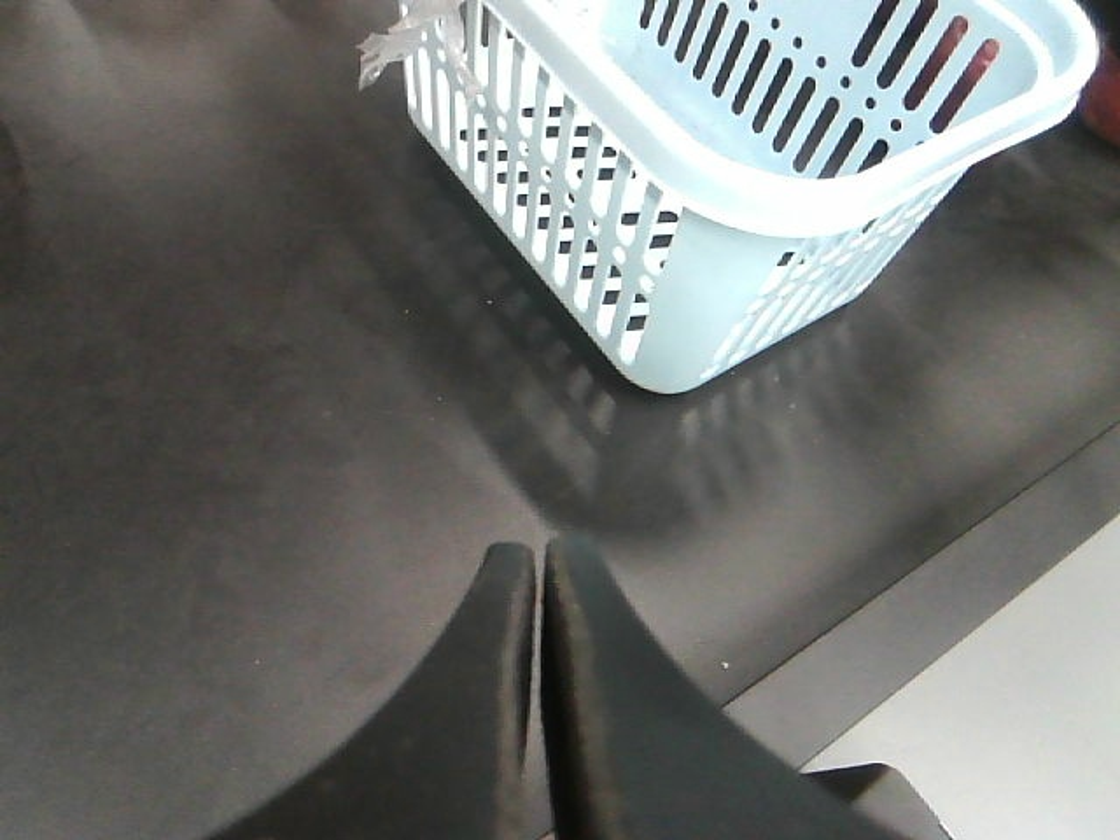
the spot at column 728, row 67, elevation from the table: 36 mm
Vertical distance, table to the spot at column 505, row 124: 78 mm
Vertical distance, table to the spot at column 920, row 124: 84 mm
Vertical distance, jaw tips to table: 204 mm
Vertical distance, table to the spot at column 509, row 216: 30 mm
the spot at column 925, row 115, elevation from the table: 88 mm
